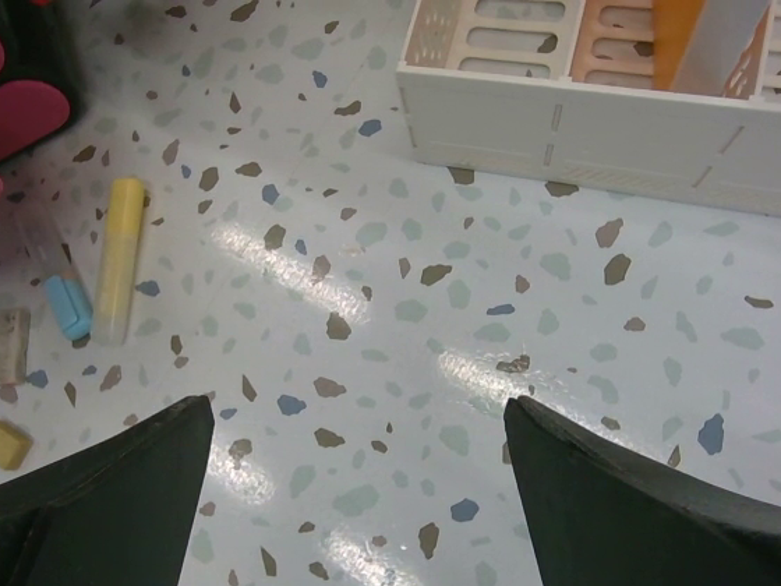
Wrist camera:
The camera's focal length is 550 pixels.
If a hook dragged the blue cap near (66, 296) horizontally until it lined up with the picture's centre, would it move right or left? Return JSON. -> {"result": "right"}
If I add a logo on one half, which half makes it overlap the blue cap near (66, 296), left or right? Return JSON. -> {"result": "left"}
If a horizontal line swept up the image from its bottom edge, which would it touch first, the small tan cube near (2, 442) or the blue cap near (66, 296)? Return JSON. -> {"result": "the small tan cube"}
Compared with the spot now at the image centre, does the small tan cube near (2, 442) slip out of the picture later or earlier when the camera turns right? Return JSON. -> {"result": "earlier"}
